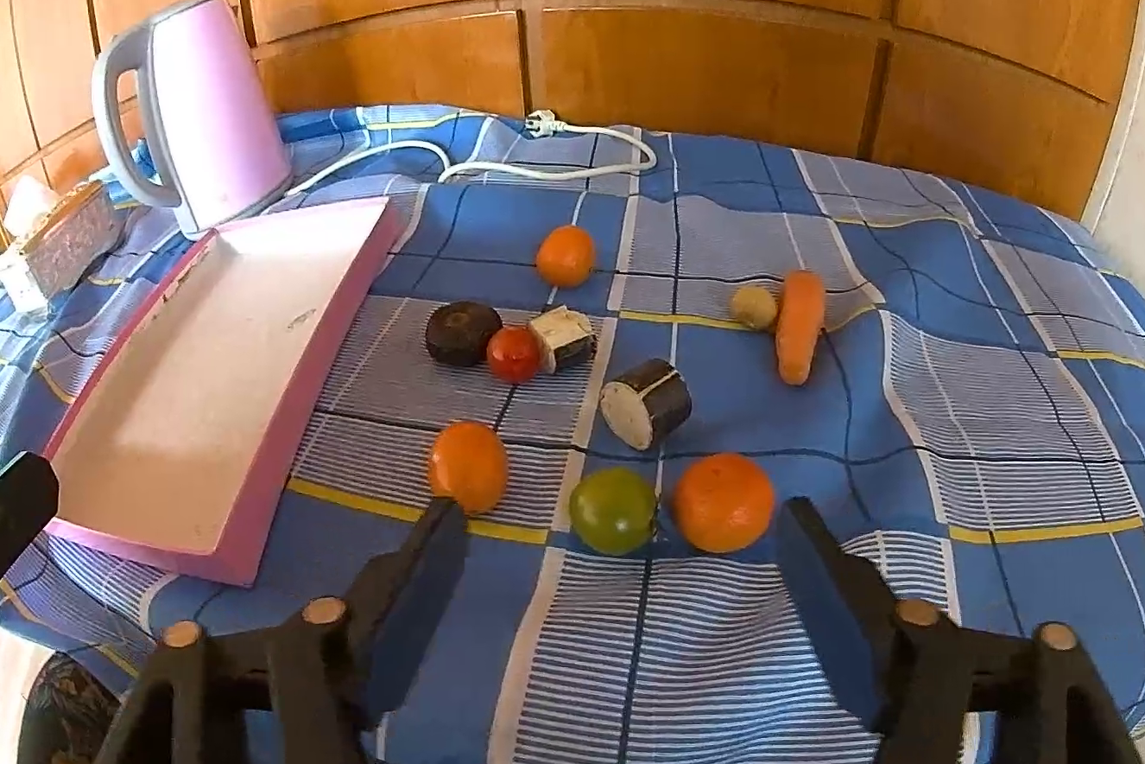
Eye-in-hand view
> Give your best guess for how wide the tomato at (512, 353) is. I need it in cm.
About 2.8 cm.
> Please work out how wide the green fruit is. I need it in cm.
About 3.1 cm.
> How far is the bigger orange at (724, 494) from where the picture was taken? I need it in cm.
About 18.7 cm.
> Of the green fruit and the carrot, which has the smaller depth?
The green fruit.
> Find the distance between the tomato at (512, 353) and the camera. I need it in cm.
About 25.8 cm.
